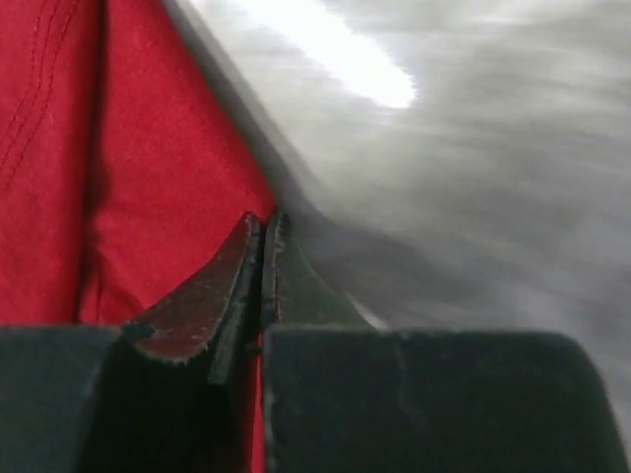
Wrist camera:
### Should you shift left or right to be lined up with the red cloth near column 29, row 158?
Left.

### How far ahead along the tool axis is the red cloth from the TCP? A rough figure will do.
~2 cm.

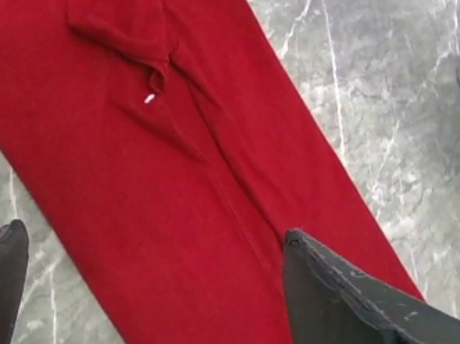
### Should you shift left or right to be lined up with the red cloth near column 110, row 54?
Left.

### How far ahead along the tool axis is the red cloth from the TCP? A rough figure will do.
~22 cm.

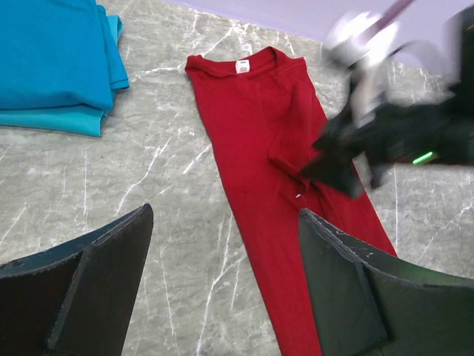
### Should you shift left or right to be lined up with the red cloth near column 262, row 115?
Right.

### How far ahead along the tool axis is the red cloth from the TCP? A rough figure will do.
~30 cm.

